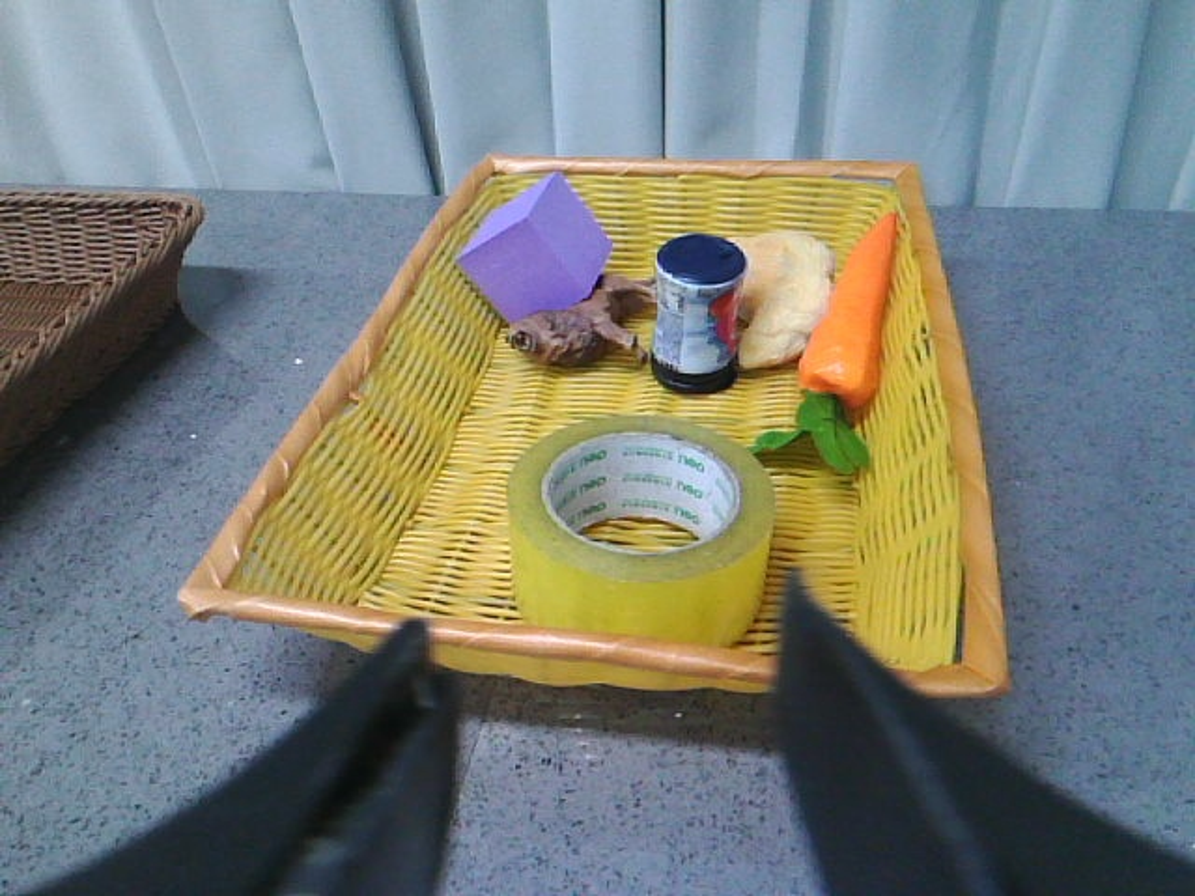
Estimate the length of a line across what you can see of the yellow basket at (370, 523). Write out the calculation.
Actual span ≈ 29.3 cm
Edge pixels: (304, 414), (978, 430)
Apparent span = √((978 − 304)² + (430 − 414)²) = 674 px
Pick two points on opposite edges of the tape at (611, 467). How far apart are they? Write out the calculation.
Actual span ≈ 10.2 cm
Edge pixels: (509, 511), (769, 540)
Apparent span = √((769 − 509)² + (540 − 511)²) = 262 px
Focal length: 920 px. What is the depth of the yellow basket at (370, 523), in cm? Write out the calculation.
Depth = focal length × actual span ÷ apparent span = 920 × 29.3 ÷ 674 = 40.0 cm
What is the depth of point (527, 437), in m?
0.499
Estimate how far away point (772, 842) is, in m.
0.321
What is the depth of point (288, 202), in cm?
79.0
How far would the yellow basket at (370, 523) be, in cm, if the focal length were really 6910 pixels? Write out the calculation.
Depth = focal length × actual span ÷ apparent span = 6910 × 29.3 ÷ 674 = 300.4 cm
